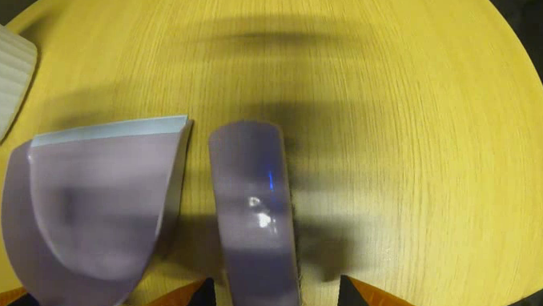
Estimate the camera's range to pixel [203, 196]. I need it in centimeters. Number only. 15.0
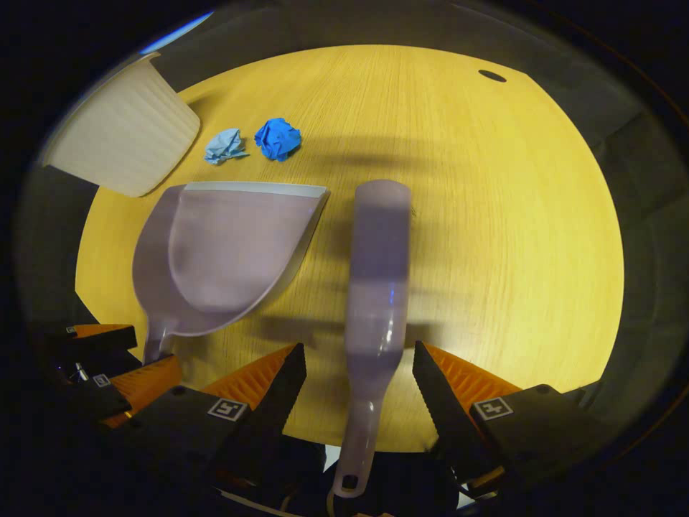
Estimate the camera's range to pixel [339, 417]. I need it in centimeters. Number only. 15.2
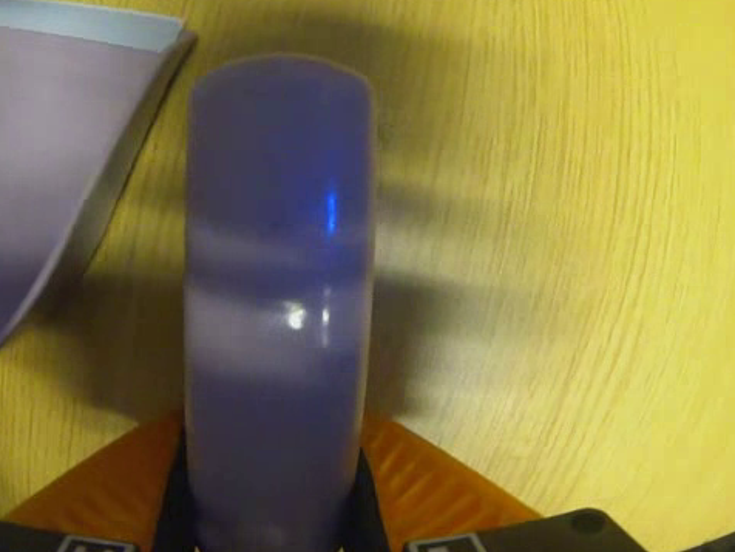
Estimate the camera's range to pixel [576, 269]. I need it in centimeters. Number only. 14.3
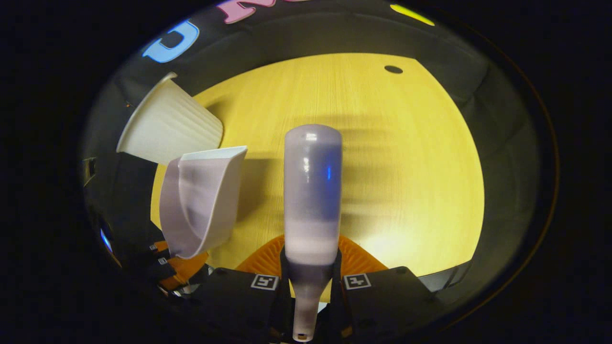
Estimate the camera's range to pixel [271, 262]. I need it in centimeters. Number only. 9.4
